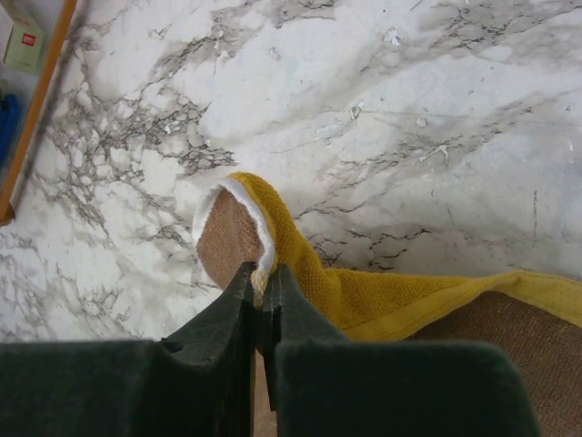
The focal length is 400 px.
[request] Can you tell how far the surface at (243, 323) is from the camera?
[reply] Approx. 91 millimetres.
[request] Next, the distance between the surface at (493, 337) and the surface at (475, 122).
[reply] Approx. 105 millimetres.
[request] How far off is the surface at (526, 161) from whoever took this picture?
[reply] Approx. 187 millimetres.
